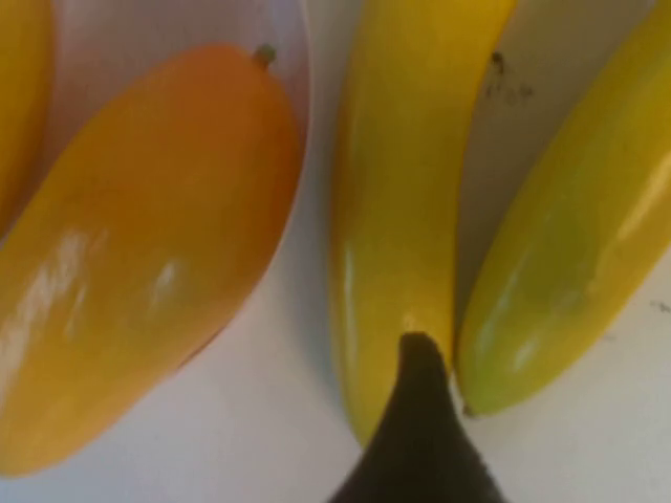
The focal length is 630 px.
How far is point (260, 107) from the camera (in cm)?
17.2
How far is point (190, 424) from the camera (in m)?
0.24
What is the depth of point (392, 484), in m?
0.07
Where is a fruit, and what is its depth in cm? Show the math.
Location: (148, 235)
Edge pixels: (44, 182), (205, 343)
Size in the image = sqrt((205 - 44)^2 + (343 - 182)^2) = 228 px
Real size ≈ 5.9 cm
Distance = focal length * real size / size in the image = 630 * 5.9 / 228 = 16.3 cm
